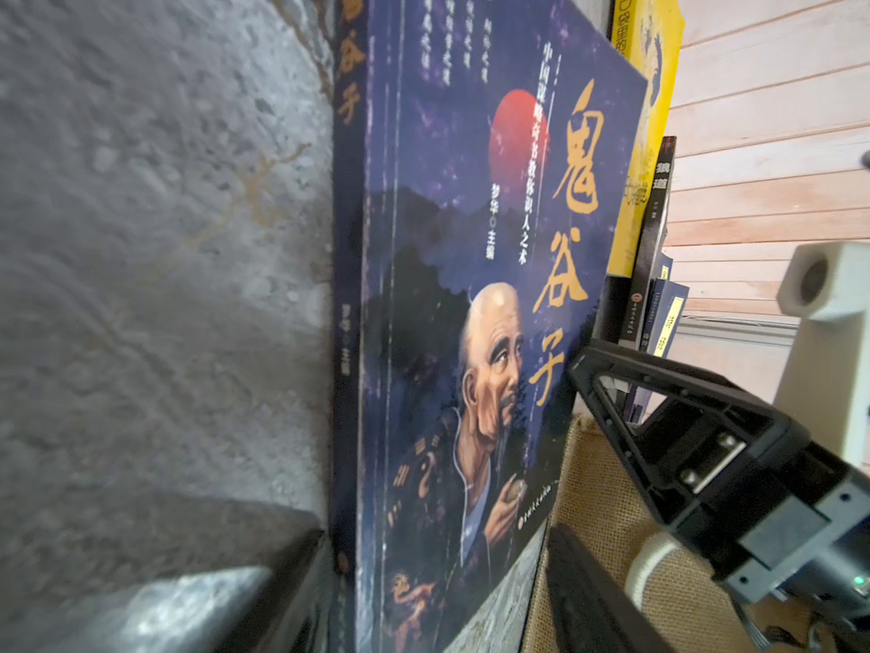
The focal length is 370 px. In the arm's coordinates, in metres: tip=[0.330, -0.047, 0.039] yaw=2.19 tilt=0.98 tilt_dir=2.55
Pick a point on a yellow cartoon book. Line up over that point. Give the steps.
Yellow cartoon book: pixel (646, 28)
Spot straight below the gripper: (403, 521)
Offset right in the image ~ 0.233 m
Offset up in the image ~ 0.211 m
Image right, in the arm's axes = (cos(yaw), sin(yaw)) = (cos(2.19), sin(2.19)) = (-0.580, 0.814)
Image up, in the arm's axes = (-sin(yaw), cos(yaw)) = (-0.814, -0.580)
Move = offset right * image right + offset up * image up = 0.233 * (-0.580, 0.814) + 0.211 * (-0.814, -0.580) = (-0.307, 0.067) m
New position = tip + move = (0.330, -0.047) + (-0.307, 0.067) = (0.023, 0.020) m
Distance to move = sqrt((-0.307)**2 + 0.067**2) = 0.314 m
Lined up to begin with (within 0.02 m)? 0.314 >= 0.02, so no
